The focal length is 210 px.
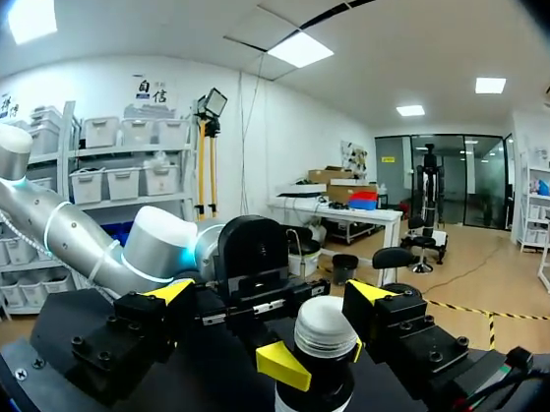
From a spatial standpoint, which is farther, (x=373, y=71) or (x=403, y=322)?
(x=373, y=71)

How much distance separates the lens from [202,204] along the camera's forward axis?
1679 millimetres

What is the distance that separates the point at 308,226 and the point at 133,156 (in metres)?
2.263

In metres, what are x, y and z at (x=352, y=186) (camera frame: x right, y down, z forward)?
(1.128, -0.295, 2.865)

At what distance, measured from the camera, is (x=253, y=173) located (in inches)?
102.12

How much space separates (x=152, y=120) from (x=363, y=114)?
405.6cm

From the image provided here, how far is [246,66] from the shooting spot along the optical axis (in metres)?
2.233

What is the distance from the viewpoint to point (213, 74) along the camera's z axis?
2.106m

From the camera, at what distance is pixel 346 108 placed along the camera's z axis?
145.24 inches

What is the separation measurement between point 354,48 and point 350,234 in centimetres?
260.1

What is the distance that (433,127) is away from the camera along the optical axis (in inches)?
142.83

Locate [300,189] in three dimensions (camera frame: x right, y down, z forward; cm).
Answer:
(27.9, -18.4, 225.8)

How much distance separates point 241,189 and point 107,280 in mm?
2302

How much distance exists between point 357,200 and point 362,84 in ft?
6.790

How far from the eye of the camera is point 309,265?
202.1 centimetres

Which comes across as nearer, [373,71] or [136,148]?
[136,148]

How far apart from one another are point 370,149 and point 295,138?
2642 mm

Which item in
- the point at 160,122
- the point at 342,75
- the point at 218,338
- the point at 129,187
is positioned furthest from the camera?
the point at 342,75

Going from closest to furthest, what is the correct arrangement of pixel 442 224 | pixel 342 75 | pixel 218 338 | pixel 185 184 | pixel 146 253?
pixel 146 253 → pixel 218 338 → pixel 185 184 → pixel 442 224 → pixel 342 75

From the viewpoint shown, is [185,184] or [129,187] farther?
[185,184]

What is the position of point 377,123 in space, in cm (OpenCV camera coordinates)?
(247.1, -203.2, 431.5)

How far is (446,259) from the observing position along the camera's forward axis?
2036 mm

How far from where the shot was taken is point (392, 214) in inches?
63.62
